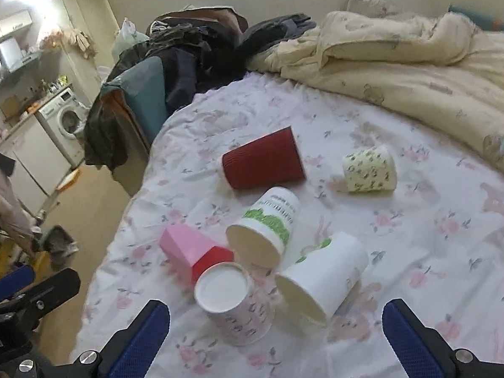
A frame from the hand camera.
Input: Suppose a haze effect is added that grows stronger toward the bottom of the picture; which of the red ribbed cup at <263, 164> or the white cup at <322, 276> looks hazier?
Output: The white cup.
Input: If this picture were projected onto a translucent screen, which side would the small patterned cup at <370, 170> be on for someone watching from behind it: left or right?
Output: Left.
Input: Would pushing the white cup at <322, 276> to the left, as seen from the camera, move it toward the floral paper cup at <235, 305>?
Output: Yes.
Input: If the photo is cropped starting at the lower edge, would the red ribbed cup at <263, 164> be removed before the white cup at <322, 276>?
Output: No.
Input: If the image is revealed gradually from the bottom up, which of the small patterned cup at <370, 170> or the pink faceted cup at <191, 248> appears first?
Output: The pink faceted cup.
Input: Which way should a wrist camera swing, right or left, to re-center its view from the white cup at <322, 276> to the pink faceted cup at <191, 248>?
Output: Left.
